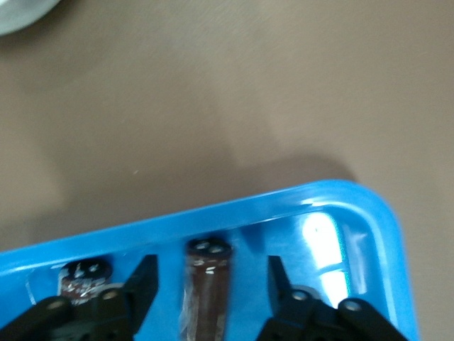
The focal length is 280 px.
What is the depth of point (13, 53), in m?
0.168
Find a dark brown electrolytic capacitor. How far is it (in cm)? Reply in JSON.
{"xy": [207, 291], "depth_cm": 15.6}
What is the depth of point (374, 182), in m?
0.166
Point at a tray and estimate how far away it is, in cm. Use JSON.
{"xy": [284, 202], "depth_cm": 13.9}
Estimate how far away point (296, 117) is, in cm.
16.3
